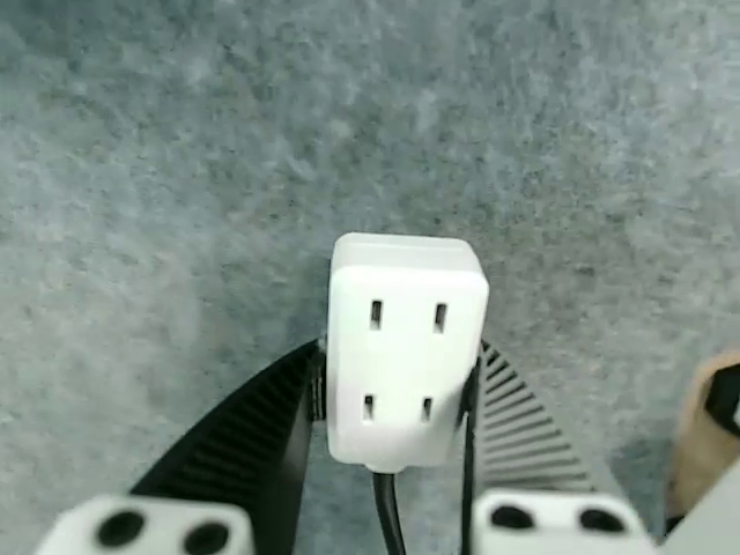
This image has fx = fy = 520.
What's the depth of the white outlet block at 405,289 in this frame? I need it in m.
About 0.106 m

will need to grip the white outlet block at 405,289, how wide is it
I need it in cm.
About 3.3 cm

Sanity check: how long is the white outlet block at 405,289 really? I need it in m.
About 0.057 m

